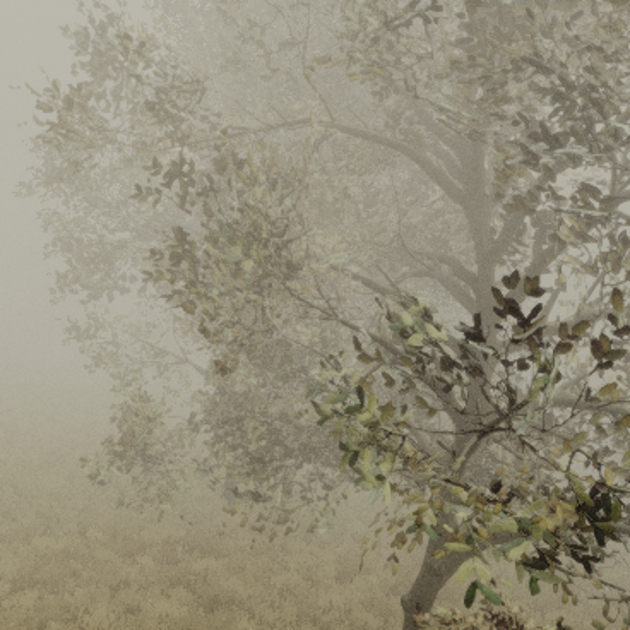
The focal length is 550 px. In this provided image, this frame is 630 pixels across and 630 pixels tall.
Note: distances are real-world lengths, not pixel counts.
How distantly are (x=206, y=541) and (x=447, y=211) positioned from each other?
922 cm

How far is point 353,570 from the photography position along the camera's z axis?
13.2m

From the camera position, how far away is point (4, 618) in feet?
26.1

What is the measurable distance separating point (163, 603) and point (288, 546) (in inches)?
197

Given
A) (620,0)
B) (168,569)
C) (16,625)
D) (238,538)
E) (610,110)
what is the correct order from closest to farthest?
(620,0) → (610,110) → (16,625) → (168,569) → (238,538)

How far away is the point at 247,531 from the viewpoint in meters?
13.4

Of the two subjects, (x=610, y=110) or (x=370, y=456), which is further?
(x=610, y=110)

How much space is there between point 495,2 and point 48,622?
10.6 metres

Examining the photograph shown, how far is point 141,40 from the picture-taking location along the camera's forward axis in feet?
23.0

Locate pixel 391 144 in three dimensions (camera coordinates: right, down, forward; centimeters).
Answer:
(130, -301, 952)

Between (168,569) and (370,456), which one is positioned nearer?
(370,456)

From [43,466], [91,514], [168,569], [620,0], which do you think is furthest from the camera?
[43,466]

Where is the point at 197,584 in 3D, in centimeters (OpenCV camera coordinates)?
(-234, 523, 1097)

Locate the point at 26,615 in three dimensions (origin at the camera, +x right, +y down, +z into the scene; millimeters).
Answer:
(-4317, 4436, 8199)

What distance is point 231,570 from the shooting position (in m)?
10.7

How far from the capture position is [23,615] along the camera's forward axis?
815 cm

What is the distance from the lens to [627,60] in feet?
14.7

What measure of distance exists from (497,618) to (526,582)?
10.6m

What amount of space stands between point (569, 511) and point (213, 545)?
1018 centimetres

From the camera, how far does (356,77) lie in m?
5.37

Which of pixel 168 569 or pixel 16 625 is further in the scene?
pixel 168 569

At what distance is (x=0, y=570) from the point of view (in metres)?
9.23
